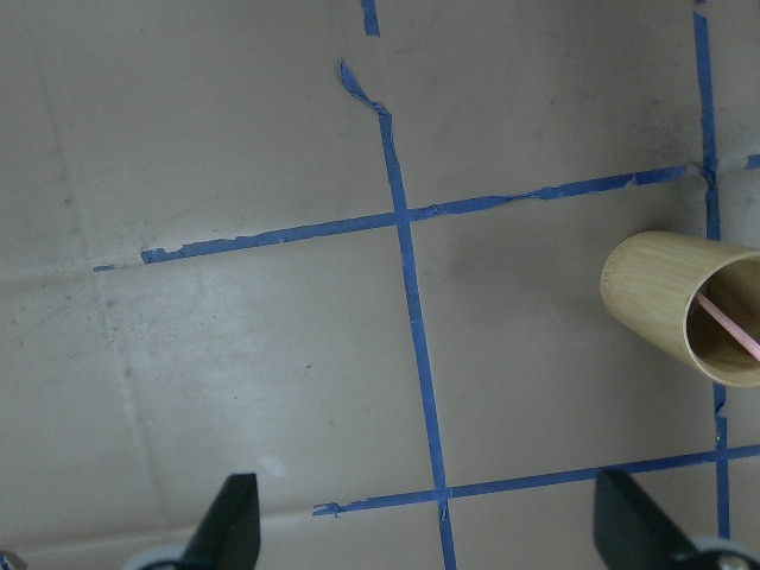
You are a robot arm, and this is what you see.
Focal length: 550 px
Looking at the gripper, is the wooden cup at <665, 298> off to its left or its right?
right
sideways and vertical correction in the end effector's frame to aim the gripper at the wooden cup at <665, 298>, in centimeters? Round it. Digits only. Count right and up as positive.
16, 3
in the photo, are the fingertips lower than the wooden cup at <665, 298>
yes
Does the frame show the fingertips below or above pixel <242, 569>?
above
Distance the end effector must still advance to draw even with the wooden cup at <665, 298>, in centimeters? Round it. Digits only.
17
